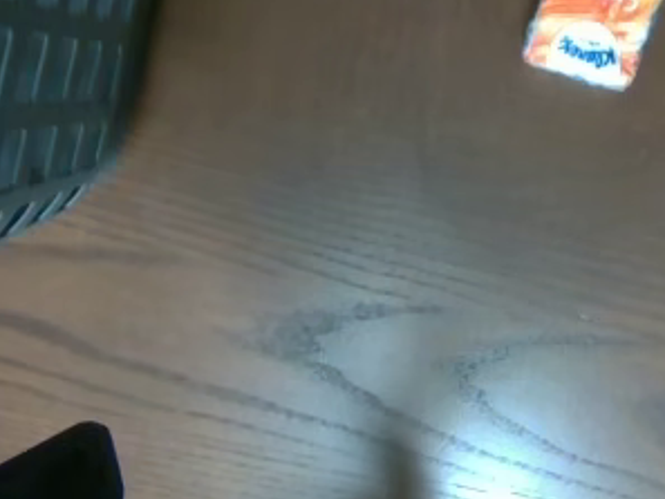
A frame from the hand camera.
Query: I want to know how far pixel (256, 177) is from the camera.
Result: The camera is 15.6 in from pixel (256, 177).
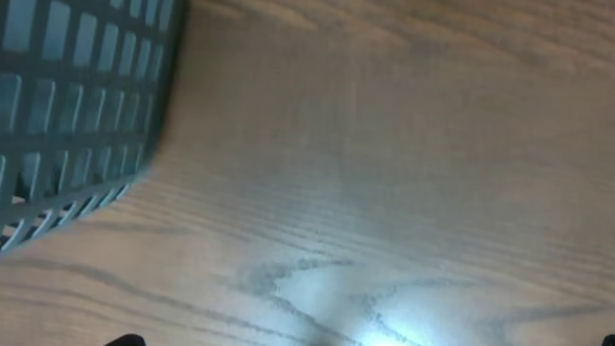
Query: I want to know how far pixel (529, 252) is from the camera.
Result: The camera is 14.2 in from pixel (529, 252).
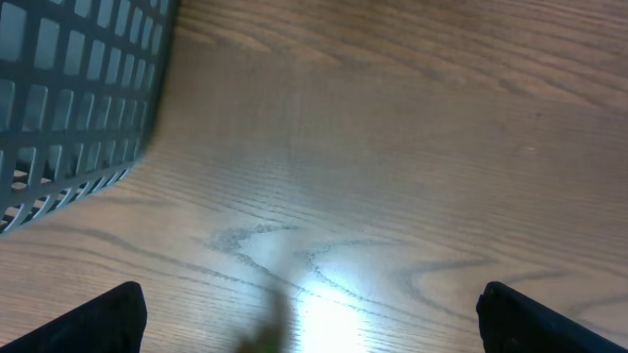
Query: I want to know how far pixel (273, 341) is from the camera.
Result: The camera is 16.1 in from pixel (273, 341).
